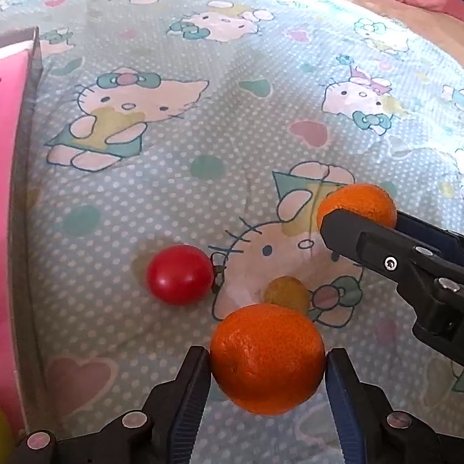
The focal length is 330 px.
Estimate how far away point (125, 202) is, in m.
0.168
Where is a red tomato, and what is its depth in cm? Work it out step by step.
Position in the image: (180, 274)
Opposite edges: (146, 283), (212, 267)
Apparent size = √((212 - 146)² + (283 - 267)²) = 68 px
Physical size ≈ 3.1 cm
Depth = focal length × physical size / apparent size = 330 × 3.1 / 68 = 15.0 cm
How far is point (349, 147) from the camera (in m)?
0.243
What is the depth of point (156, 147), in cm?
18.7
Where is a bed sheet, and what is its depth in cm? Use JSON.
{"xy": [201, 112], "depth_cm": 20.8}
